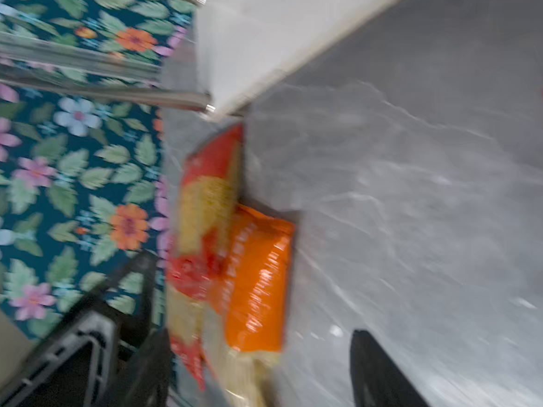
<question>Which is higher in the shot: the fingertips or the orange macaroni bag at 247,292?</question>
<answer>the orange macaroni bag at 247,292</answer>
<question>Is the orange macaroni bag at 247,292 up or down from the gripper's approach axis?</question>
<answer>down</answer>
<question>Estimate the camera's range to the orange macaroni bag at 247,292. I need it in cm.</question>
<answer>38.2 cm</answer>
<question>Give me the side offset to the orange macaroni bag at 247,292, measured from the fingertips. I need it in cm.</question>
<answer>0.8 cm to the left</answer>
